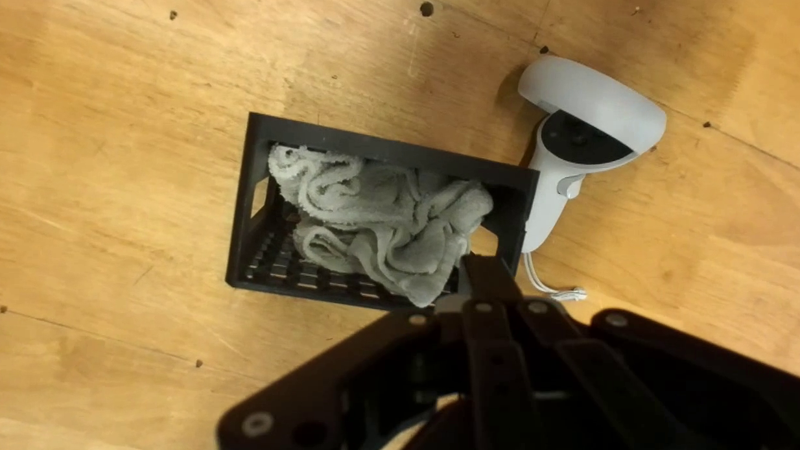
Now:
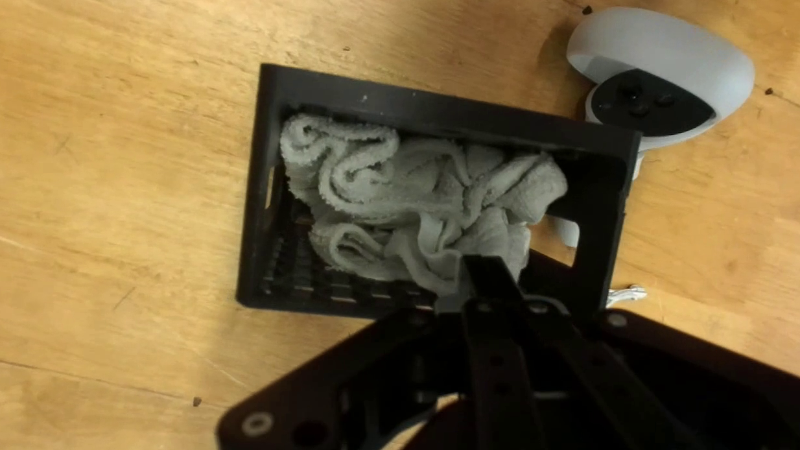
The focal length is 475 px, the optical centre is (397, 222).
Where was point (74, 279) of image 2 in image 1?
[104, 257]
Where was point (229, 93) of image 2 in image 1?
[235, 110]
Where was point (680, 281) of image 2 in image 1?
[619, 286]
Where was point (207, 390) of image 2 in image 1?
[207, 354]
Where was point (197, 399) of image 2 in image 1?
[199, 361]
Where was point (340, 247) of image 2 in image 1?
[312, 245]
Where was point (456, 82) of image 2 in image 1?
[427, 107]
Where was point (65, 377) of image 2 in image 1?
[94, 336]
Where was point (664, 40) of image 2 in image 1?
[586, 90]
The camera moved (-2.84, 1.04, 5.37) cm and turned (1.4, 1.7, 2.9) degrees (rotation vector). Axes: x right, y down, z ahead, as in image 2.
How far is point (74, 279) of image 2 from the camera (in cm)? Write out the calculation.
Match in image 1: (104, 257)
Lens distortion: small
With the camera's turn undone = (104, 257) rotated by (-1.4, -1.7, -2.9) degrees = (86, 285)
Disparity in x = 86 - 74 = 12 px
Pixels from centre = 86 - 397 = -311 px
Depth = (focal length * move right - pixels from centre * move ahead) / disparity = (475 * (-2.84) - (-311) * 5.37) / 12 = (-1349 - (-1670.07)) / 12 = 321.07 / 12 = 26.8 cm
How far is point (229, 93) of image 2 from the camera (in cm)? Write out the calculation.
Match in image 1: (235, 110)
Lens distortion: small
With the camera's turn undone = (235, 110) rotated by (-1.4, -1.7, -2.9) degrees = (215, 130)
Disparity in y = 130 - 93 = 37 px
Pixels from centre = 130 - 222 = -92 px
Depth = (focal length * move down - pixels from centre * move ahead) / disparity = (475 * 1.04 - (-92) * 5.37) / 37 = (494 - (-494.04)) / 37 = 988.04 / 37 = 26.7 cm
